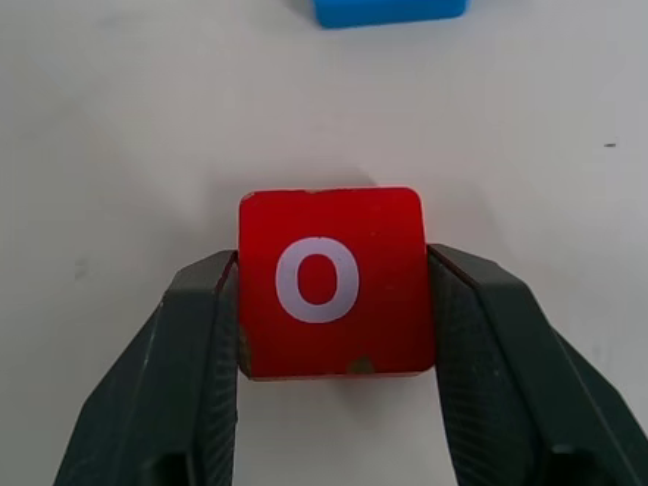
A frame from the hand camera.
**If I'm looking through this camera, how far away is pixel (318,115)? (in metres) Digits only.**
0.123

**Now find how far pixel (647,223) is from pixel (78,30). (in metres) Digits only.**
0.131

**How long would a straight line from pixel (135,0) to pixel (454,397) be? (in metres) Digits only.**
0.112

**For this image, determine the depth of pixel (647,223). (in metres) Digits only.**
0.115

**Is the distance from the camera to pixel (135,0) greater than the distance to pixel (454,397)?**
Yep

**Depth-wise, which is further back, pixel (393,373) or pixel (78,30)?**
pixel (78,30)

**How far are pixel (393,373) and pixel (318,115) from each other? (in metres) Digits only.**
0.057

